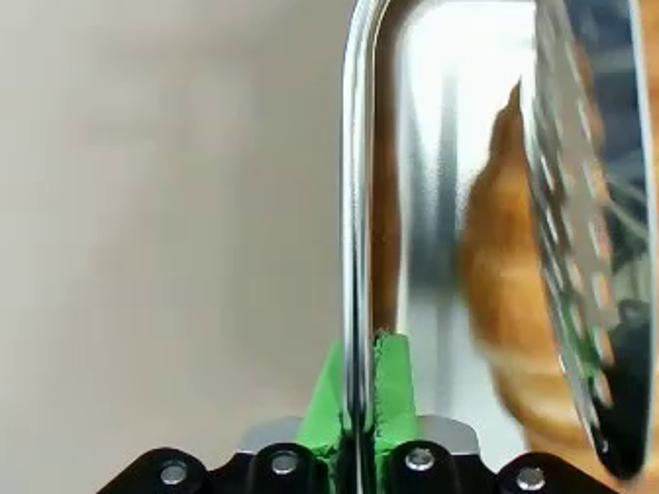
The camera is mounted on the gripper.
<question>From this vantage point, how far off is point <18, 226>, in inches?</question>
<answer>13.0 in</answer>
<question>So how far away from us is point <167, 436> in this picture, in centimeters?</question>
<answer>35.0 cm</answer>
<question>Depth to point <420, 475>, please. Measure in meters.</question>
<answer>0.106 m</answer>
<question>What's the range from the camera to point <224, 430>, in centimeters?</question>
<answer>34.8 cm</answer>
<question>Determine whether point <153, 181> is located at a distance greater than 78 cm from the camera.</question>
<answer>Nope</answer>
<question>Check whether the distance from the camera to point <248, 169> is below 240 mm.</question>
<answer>Nope</answer>
